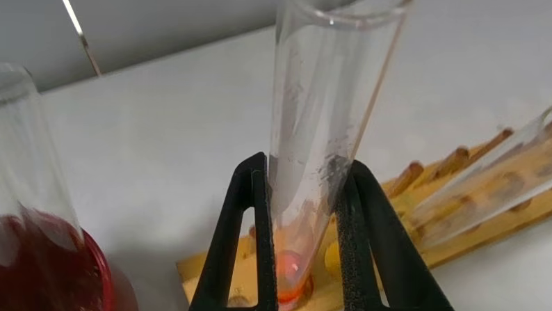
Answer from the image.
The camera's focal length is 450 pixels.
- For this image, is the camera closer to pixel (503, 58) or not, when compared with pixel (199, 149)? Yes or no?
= No
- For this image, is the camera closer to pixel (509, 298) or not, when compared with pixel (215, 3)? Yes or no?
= Yes
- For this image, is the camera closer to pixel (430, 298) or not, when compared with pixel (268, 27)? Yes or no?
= Yes
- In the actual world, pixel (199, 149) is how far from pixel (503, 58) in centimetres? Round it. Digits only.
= 25
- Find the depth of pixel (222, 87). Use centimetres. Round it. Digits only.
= 34
